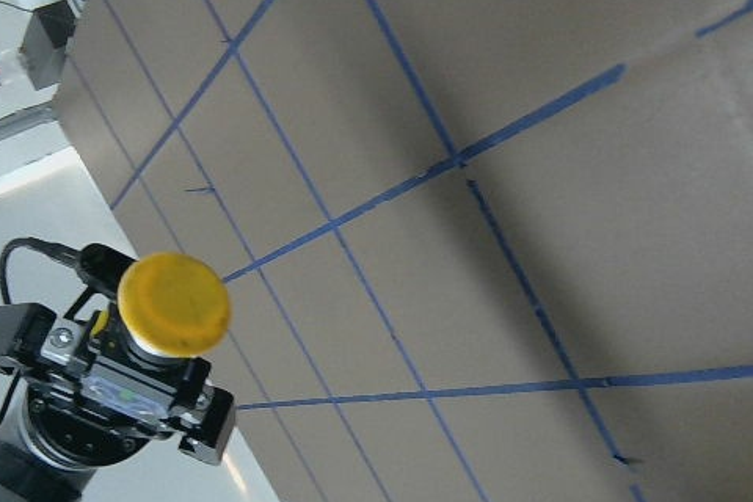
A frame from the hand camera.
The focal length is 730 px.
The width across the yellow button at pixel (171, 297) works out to 4.2 cm.
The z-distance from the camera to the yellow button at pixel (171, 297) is 27.2 cm.
